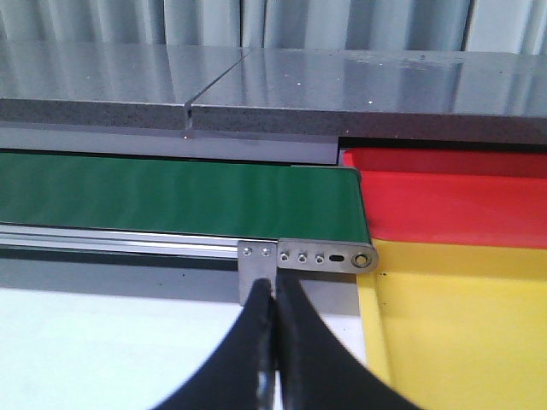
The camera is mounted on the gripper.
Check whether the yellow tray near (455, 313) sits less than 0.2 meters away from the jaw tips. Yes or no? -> No.
